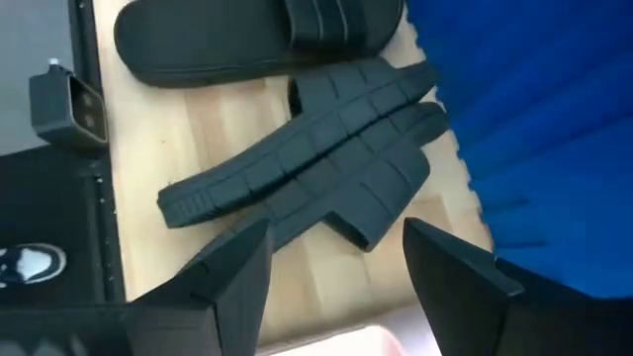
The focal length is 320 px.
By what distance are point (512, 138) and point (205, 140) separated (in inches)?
9.78

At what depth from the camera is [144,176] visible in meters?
0.260

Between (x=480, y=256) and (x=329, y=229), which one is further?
(x=329, y=229)

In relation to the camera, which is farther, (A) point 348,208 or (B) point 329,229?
(B) point 329,229

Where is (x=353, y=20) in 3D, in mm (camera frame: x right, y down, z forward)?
(33, -133, 276)

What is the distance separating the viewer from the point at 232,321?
65mm

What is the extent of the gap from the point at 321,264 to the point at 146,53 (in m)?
0.225

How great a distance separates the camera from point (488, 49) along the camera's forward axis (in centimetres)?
25.1

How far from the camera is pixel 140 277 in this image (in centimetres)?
24.1

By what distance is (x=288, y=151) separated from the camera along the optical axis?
8.60 inches

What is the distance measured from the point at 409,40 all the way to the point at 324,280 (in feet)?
0.848

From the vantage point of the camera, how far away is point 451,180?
30.4 cm

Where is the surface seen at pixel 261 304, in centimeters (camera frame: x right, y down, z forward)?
(-1.5, 3.5, 8.9)

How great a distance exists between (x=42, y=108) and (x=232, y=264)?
0.219 metres

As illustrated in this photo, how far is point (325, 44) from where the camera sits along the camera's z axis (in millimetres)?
267

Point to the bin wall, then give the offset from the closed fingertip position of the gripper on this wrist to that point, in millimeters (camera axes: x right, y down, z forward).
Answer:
(535, 129), offset (145, -51, 117)

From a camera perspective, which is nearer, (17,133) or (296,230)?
(296,230)

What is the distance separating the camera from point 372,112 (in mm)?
233
